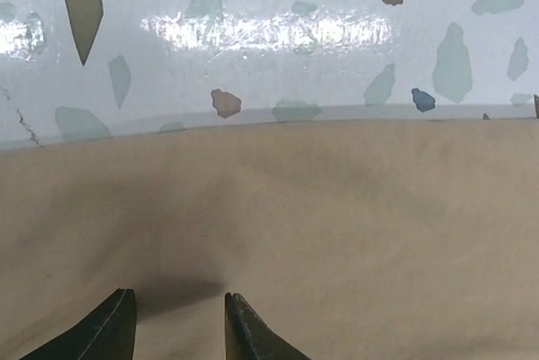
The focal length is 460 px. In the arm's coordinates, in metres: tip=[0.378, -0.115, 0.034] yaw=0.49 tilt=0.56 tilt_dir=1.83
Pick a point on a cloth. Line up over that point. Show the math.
Cloth: pixel (399, 248)
Going straight down, the gripper lands at: (173, 274)
Gap right in the image: about 0.090 m
Gap up in the image: about 0.005 m
Image right, in the arm's axes = (cos(yaw), sin(yaw)) = (cos(0.49), sin(0.49)) = (0.882, 0.471)
Image up, in the arm's axes = (-sin(yaw), cos(yaw)) = (-0.471, 0.882)
Move = gap right * image right + gap up * image up = 0.090 * (0.882, 0.471) + 0.005 * (-0.471, 0.882) = (0.077, 0.047) m
New position = tip + move = (0.378, -0.115) + (0.077, 0.047) = (0.455, -0.068) m
Length of the move = sqrt(0.077^2 + 0.047^2) = 0.090 m
Lined up before the move (within 0.02 m)? 0.090 >= 0.02, so no
